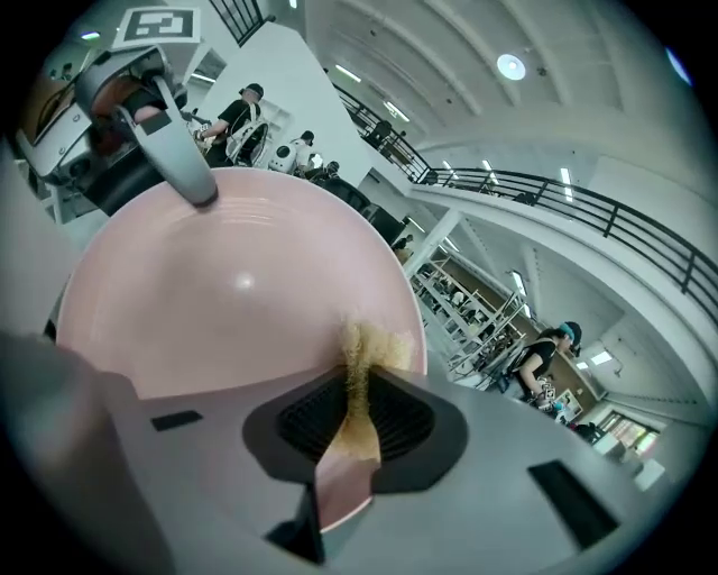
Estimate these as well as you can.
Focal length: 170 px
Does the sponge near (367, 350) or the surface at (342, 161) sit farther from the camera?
The surface at (342, 161).
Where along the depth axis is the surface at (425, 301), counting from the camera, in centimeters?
~396.3 cm.
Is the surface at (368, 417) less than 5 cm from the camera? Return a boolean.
False
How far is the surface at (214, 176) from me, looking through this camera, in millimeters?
~94 mm.
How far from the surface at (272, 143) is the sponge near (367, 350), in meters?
~3.978 m.
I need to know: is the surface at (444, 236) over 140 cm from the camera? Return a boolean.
True
